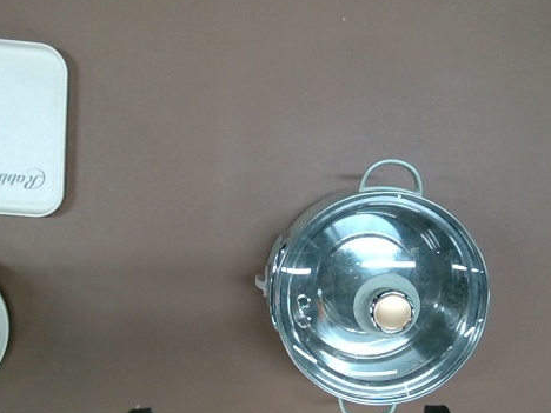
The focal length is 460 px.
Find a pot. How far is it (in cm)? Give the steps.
Position in the image: (372, 282)
Opposite edges: (290, 355), (467, 233)
Apparent size = sqrt((467 - 290)^2 + (355 - 233)^2) = 215 px
Actual size: about 24.1 cm
Distance from the camera = focal length * actual size / apparent size = 460 * 24.1 / 215 = 51.6 cm
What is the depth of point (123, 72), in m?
0.591
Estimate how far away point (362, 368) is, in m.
0.563
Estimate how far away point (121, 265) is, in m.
0.615
